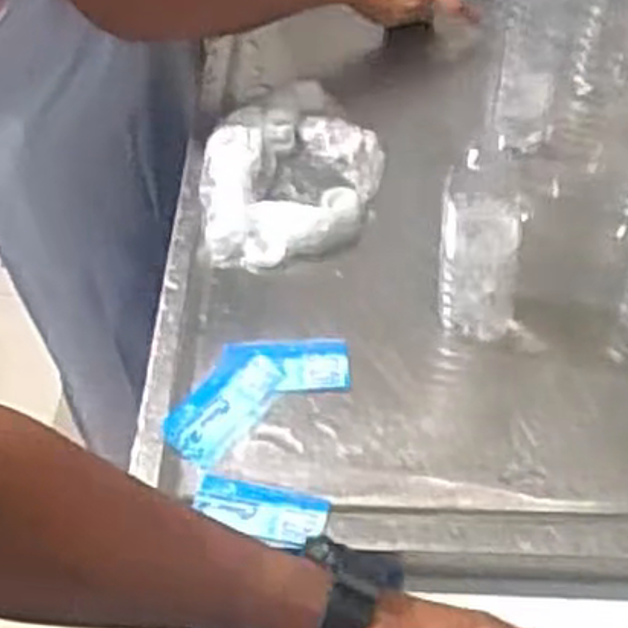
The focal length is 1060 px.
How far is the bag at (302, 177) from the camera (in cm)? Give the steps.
Edge pixels: (292, 85), (292, 265)
True size ≈ 17.3 cm
Size in the image = 265 - 85 = 180 px
Distance from the camera = focal length × true size / size in the image = 1060 × 17.3 / 180 = 101.9 cm
